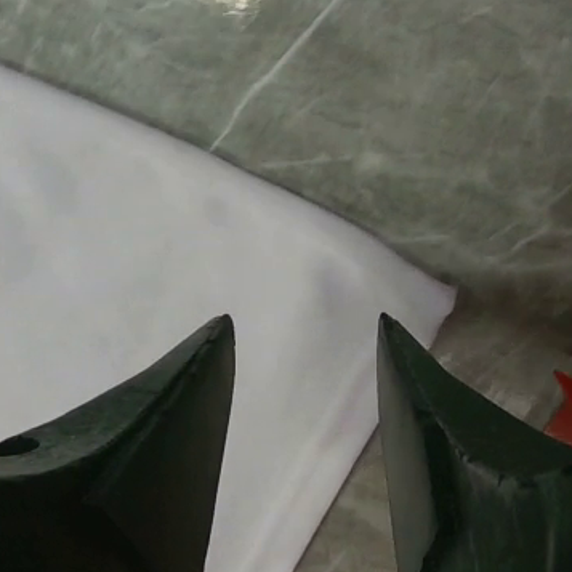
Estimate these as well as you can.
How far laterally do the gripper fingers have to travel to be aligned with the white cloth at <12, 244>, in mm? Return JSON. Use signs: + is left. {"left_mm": 105}
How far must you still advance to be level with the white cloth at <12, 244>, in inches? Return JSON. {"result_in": 2.4}
